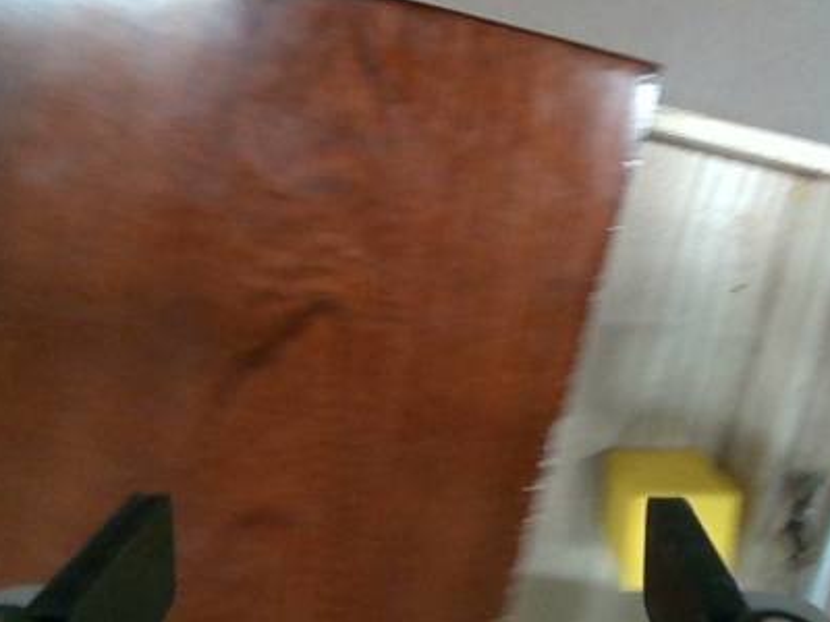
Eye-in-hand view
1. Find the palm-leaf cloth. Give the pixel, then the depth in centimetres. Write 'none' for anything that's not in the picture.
none
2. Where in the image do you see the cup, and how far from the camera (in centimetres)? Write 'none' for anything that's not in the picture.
none
